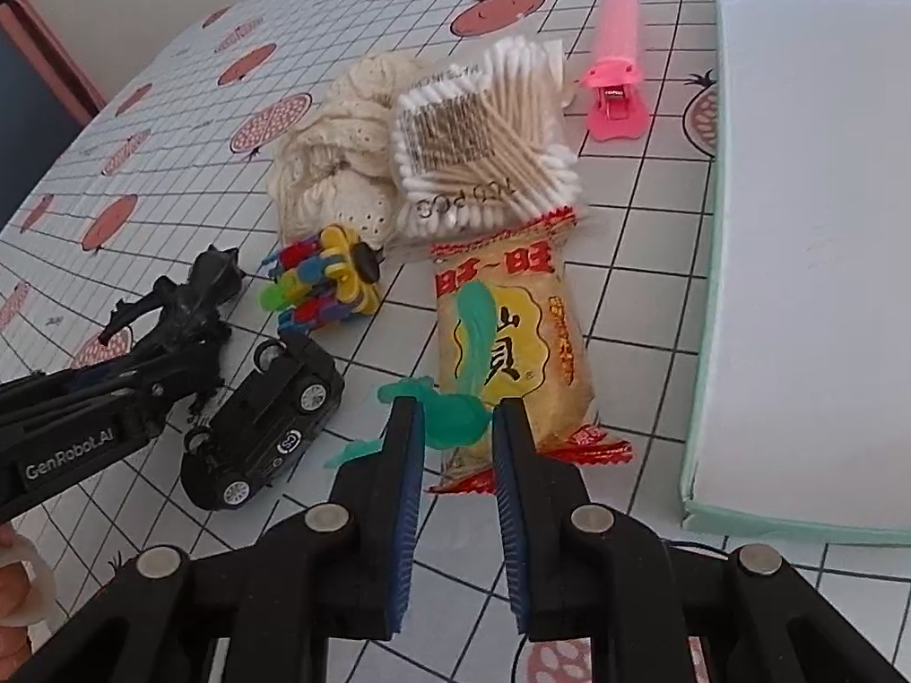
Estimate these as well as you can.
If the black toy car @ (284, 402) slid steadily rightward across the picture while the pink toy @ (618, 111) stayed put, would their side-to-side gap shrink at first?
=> yes
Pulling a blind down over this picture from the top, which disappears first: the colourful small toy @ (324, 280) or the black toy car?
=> the colourful small toy
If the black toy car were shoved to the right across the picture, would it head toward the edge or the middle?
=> the middle
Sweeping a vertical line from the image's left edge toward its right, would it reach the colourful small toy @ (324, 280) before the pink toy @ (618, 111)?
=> yes
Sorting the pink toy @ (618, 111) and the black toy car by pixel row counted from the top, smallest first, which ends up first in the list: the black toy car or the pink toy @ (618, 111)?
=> the pink toy
